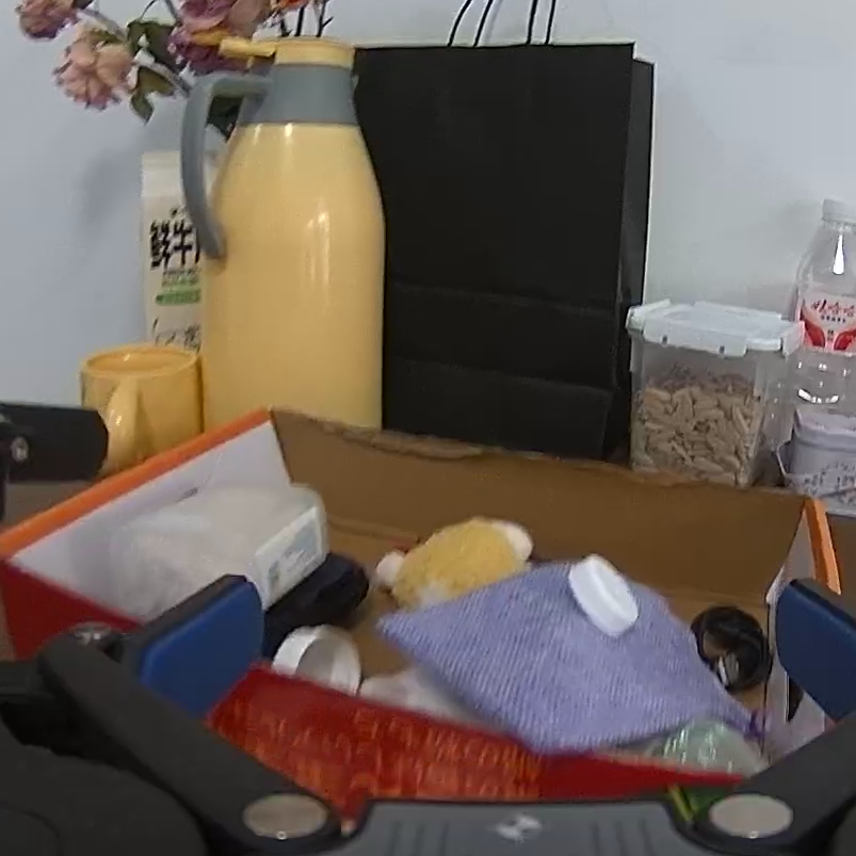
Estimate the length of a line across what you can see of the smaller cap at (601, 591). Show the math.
Actual size ≈ 3.0 cm
Edges: (581, 559), (626, 631)
Size in the image = √((626 − 581)² + (631 − 559)²) = 85 px
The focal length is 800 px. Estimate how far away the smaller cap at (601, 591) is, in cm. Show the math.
Depth = focal length × actual size ÷ size in the image = 800 × 3.0 ÷ 85 = 28.2 cm
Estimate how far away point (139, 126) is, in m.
0.817
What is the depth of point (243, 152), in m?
0.508
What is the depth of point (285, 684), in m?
0.227
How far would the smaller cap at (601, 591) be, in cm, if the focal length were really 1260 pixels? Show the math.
Depth = focal length × actual size ÷ size in the image = 1260 × 3.0 ÷ 85 = 44.5 cm
